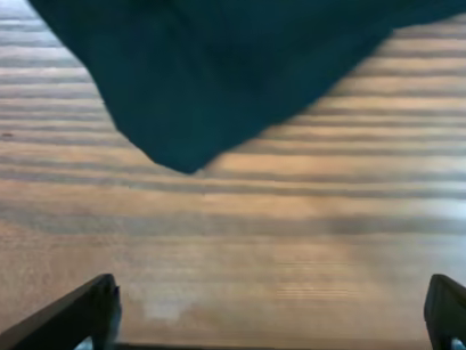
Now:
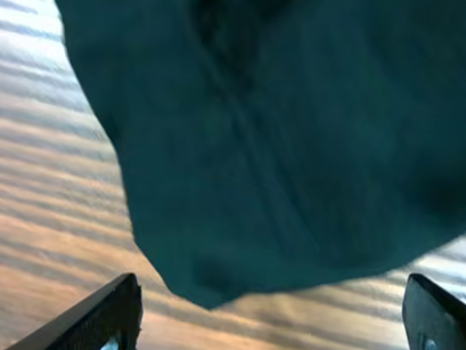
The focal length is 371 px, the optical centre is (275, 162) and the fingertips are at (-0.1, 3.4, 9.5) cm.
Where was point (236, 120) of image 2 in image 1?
[169, 24]
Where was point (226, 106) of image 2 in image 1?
[159, 15]
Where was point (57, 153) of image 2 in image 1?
[47, 85]
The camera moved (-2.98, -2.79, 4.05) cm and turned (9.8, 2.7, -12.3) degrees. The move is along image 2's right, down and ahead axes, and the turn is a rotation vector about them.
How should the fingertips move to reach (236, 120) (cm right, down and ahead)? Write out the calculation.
Match in image 1: (169, 24)
Lens distortion: small
With the camera's turn undone = (169, 24) rotated by (-9.8, -2.7, 12.3) degrees = (180, 71)
Shift in x = 180 - 236 = -56 px
Pixels from centre = 180 - 275 = -95 px
Depth = (focal length × move right - pixels from centre × move ahead) / shift = (371 × (-2.98) - (-95) × 4.05) / (-56) = (-1105.58 - (-384.75)) / (-56) = -720.83 / (-56) = 12.9 cm
Right of the camera = (x - centre x) × depth / focal length = (236 - 275) × 12.9 / 371 = -1.4 cm
Down from the camera = (y - centre y) × depth / focal length = (120 - 162) × 12.9 / 371 = -1.5 cm
From the fingertips = (right, down, depth) - fingertips = (-1.4, -1.5, 12.9) - (-0.1, 3.4, 9.5) = (-1.3, -4.9, 3.4) cm
If I closed now, would that point be between the fingertips? no
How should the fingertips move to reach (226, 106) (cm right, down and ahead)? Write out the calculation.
Match in image 1: (159, 15)
Lens distortion: small
With the camera's turn undone = (159, 15) rotated by (-9.8, -2.7, 12.3) degrees = (173, 61)
Shift in x = 173 - 226 = -53 px
Pixels from centre = 173 - 275 = -102 px
Depth = (focal length × move right - pixels from centre × move ahead) / shift = (371 × (-2.98) - (-102) × 4.05) / (-53) = (-1105.58 - (-413.1)) / (-53) = -692.48 / (-53) = 13.1 cm
Right of the camera = (x - centre x) × depth / focal length = (226 - 275) × 13.1 / 371 = -1.7 cm
Down from the camera = (y - centre y) × depth / focal length = (106 - 162) × 13.1 / 371 = -2.0 cm
From the fingertips = (right, down, depth) - fingertips = (-1.7, -2.0, 13.1) - (-0.1, 3.4, 9.5) = (-1.6, -5.4, 3.6) cm
If I closed now, would that point be between the fingertips? no
